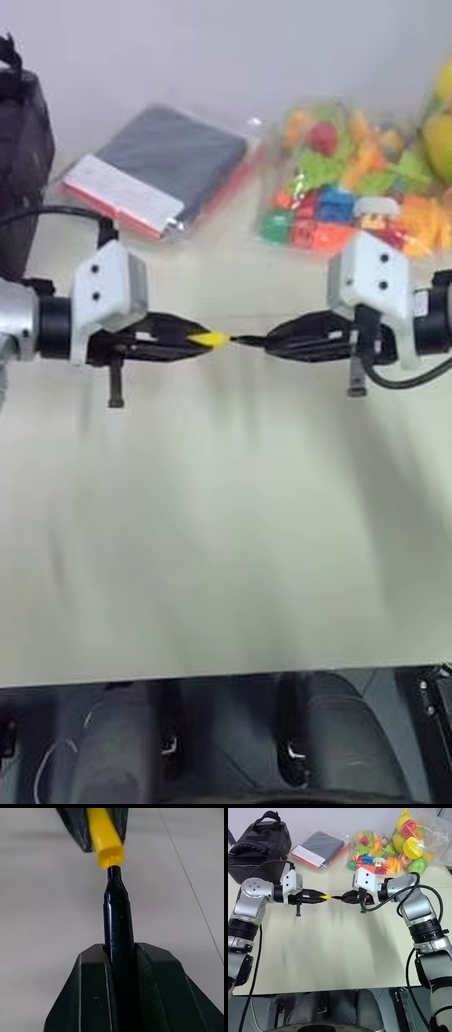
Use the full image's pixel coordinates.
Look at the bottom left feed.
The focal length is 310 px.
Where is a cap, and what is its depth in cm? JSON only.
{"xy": [103, 833], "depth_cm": 12.1}
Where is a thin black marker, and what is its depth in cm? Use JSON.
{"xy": [115, 921], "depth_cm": 9.8}
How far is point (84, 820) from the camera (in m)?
0.123
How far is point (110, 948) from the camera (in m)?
0.094
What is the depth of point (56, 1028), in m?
0.065
